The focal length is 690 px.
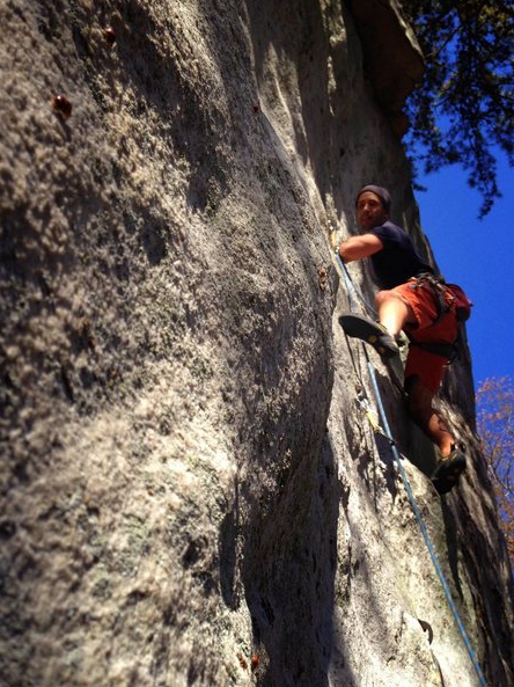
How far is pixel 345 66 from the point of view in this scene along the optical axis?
17.5 ft

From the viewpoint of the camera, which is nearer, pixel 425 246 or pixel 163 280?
pixel 163 280

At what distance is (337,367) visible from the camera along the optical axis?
3624 mm

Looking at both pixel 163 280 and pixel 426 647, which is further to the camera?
pixel 426 647

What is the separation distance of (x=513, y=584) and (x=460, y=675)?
2377mm

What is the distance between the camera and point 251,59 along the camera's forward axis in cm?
240

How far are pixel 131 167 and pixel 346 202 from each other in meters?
3.90

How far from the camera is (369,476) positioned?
3566 millimetres

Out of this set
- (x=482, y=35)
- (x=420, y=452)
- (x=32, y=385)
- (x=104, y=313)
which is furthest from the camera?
(x=482, y=35)

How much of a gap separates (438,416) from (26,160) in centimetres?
397

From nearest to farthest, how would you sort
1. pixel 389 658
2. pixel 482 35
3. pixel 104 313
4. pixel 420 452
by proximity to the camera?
1. pixel 104 313
2. pixel 389 658
3. pixel 420 452
4. pixel 482 35

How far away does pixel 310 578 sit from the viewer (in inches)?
88.2

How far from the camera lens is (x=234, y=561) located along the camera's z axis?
5.09 ft

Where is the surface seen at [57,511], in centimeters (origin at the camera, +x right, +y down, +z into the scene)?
(-30, 25, 101)

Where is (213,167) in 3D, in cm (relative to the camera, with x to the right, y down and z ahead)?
(-12, -48, 186)

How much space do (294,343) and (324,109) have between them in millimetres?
3348

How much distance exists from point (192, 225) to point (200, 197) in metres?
0.13

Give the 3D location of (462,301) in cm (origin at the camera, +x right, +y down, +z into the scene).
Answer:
(135, -27, 449)

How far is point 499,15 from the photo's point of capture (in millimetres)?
6681

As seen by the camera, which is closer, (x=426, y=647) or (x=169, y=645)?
(x=169, y=645)

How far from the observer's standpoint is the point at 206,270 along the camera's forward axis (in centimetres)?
168

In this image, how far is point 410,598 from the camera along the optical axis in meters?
3.32

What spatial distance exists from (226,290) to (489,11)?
629 centimetres
